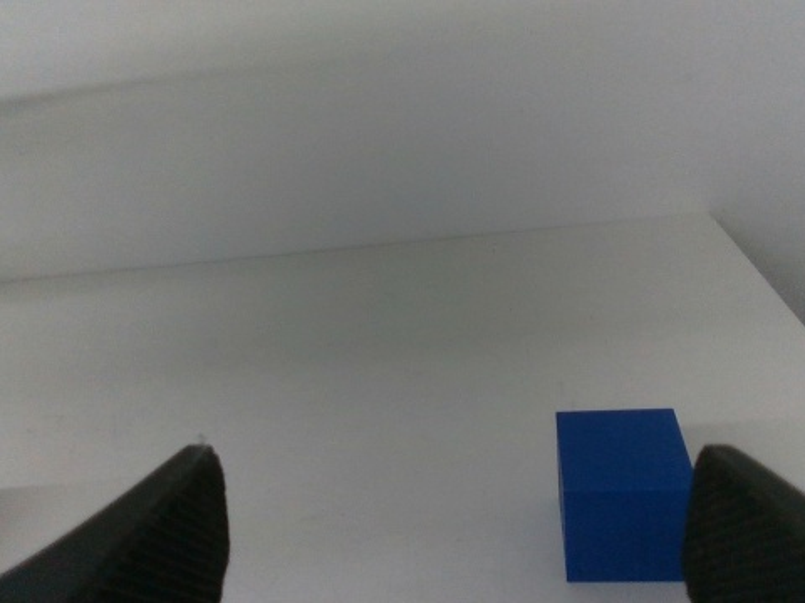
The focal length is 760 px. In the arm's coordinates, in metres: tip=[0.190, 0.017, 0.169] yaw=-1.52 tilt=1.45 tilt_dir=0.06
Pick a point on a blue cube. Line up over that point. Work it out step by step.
Blue cube: pixel (624, 493)
Spot straight below the gripper: below the picture
Error right in the picture: about 0.062 m
Error up in the picture: about 0.132 m
Picture right, in the arm's axes = (cos(yaw), sin(yaw)) = (cos(-1.52), sin(-1.52)) = (0.051, -0.999)
Picture up, in the arm's axes = (-sin(yaw), cos(yaw)) = (0.999, 0.051)
Move = error right * picture right + error up * picture up = 0.062 * (0.051, -0.999) + 0.132 * (0.999, 0.051) = (0.135, -0.055) m
New position = tip + move = (0.190, 0.017) + (0.135, -0.055) = (0.325, -0.038) m
Distance to move = sqrt(0.135^2 + (-0.055)^2) = 0.146 m
Already lined up (within 0.02 m)? 0.146 >= 0.02, so no
